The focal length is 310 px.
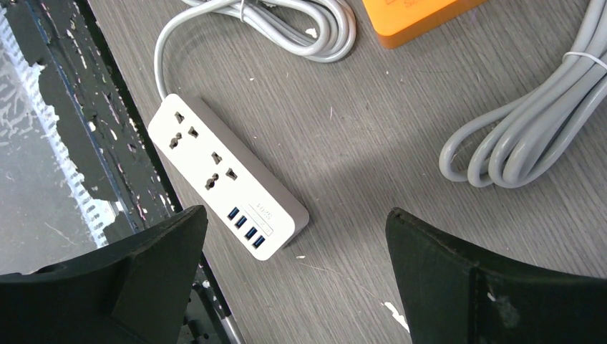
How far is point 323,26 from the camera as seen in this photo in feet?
0.696

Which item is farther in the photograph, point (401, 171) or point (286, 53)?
point (286, 53)

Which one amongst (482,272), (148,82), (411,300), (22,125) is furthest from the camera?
(22,125)

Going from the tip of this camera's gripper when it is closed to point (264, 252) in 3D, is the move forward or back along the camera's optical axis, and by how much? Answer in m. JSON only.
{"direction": "forward", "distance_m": 0.096}

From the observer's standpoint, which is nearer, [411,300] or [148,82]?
[411,300]

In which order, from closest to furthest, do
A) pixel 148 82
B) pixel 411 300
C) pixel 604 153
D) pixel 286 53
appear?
pixel 411 300, pixel 604 153, pixel 286 53, pixel 148 82

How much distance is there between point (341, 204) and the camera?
9.86 inches

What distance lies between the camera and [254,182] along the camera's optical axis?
0.793 feet

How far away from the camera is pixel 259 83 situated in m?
0.263

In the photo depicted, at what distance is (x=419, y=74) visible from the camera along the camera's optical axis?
0.717 feet

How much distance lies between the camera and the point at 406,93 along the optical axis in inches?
8.79

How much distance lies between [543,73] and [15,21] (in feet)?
1.727

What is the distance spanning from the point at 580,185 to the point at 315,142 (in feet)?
0.583

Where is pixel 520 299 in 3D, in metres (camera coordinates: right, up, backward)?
(0.042, -0.024, -0.059)

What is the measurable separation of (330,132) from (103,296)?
0.198 meters

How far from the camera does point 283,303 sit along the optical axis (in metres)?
0.281

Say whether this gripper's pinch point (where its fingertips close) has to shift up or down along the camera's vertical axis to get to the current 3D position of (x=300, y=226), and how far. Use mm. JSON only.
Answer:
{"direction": "down", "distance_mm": 22}

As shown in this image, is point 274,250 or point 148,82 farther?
point 148,82

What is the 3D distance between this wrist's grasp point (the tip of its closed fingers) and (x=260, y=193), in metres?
0.095

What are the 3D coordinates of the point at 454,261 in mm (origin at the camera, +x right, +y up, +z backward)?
(42, -23, -83)

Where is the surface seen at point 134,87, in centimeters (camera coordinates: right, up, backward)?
(-16.8, 8.9, -31.3)

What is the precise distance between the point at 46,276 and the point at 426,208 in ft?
0.720

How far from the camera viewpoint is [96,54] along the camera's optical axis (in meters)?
0.326

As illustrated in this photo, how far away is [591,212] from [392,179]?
0.402ft

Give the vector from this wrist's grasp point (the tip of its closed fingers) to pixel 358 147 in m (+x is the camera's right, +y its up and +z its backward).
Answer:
(0.049, 0.040, -0.091)

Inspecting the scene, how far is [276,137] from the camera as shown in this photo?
263 millimetres

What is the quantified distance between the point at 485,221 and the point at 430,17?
14.1cm
